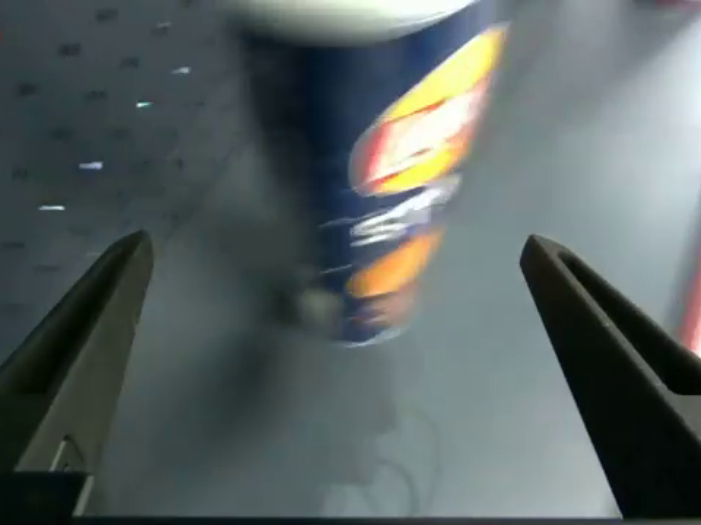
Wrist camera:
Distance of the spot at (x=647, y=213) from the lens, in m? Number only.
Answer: 0.301
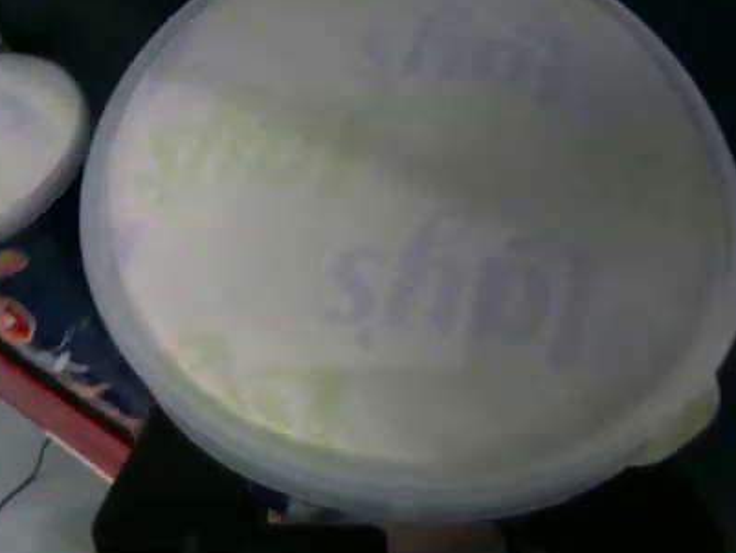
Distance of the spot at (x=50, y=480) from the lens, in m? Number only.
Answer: 1.191
